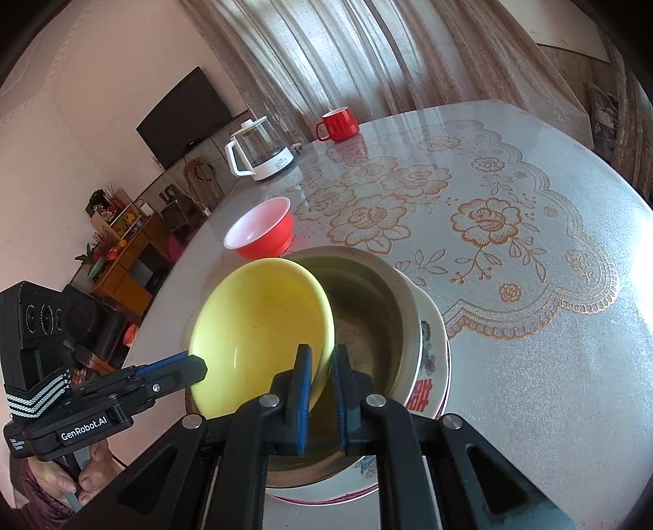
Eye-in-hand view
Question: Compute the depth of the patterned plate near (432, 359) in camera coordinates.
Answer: 13.7cm

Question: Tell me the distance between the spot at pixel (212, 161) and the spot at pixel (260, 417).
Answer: 244.8cm

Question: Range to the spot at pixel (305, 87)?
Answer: 136.1cm

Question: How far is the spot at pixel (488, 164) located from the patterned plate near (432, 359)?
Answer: 34.2cm

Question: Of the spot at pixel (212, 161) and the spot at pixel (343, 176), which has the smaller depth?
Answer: the spot at pixel (343, 176)

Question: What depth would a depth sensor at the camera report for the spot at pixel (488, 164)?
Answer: 29.4cm

